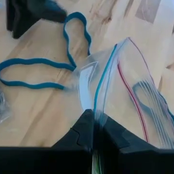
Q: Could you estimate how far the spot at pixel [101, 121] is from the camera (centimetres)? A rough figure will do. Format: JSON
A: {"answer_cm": 8}
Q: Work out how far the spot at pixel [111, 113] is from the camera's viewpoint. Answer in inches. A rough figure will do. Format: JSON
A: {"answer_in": 11}
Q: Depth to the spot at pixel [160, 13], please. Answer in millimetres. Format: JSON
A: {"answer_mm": 381}
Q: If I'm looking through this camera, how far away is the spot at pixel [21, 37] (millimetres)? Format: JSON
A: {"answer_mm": 303}
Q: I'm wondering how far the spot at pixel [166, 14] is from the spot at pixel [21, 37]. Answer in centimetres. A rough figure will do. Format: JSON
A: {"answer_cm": 33}
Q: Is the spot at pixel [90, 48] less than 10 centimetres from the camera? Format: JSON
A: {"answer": false}
